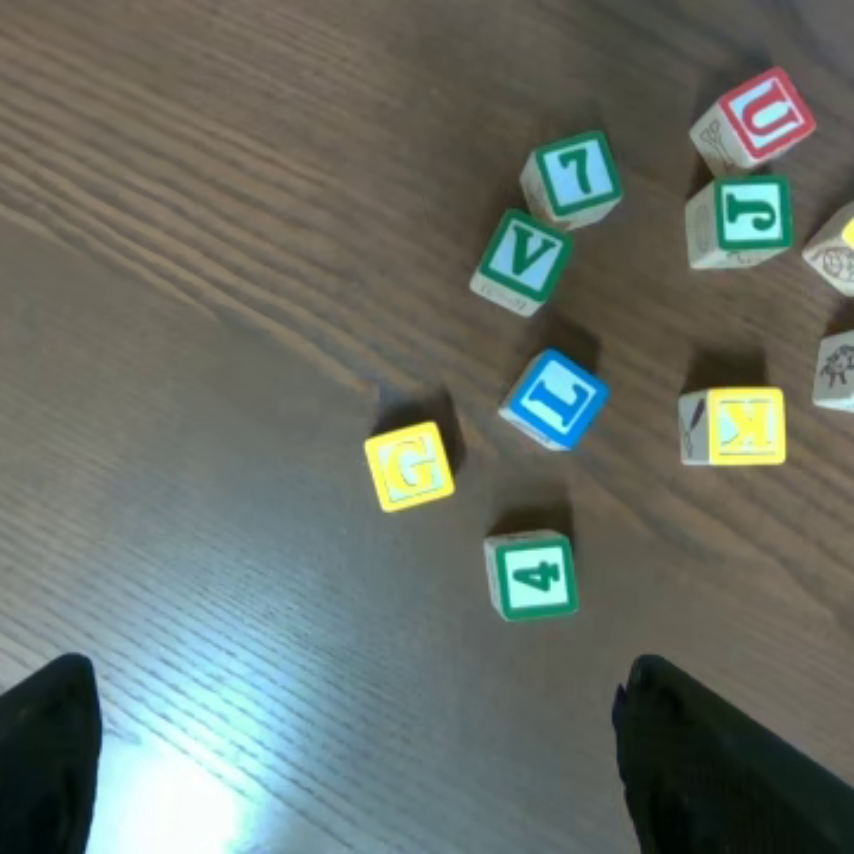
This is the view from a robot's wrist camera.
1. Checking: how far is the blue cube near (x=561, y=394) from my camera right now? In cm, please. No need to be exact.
31 centimeters
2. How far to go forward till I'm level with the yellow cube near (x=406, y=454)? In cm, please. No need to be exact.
20 centimeters
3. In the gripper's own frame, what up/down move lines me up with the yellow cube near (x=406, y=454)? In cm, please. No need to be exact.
7 centimeters down
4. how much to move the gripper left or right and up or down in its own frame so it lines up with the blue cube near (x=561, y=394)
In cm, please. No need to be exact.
8 centimeters right, then 5 centimeters down
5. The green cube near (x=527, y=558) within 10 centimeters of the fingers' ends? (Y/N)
N
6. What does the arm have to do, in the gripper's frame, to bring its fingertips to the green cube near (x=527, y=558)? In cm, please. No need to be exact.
7 centimeters right, then 11 centimeters down, then 18 centimeters forward
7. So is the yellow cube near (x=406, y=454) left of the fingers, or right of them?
Right
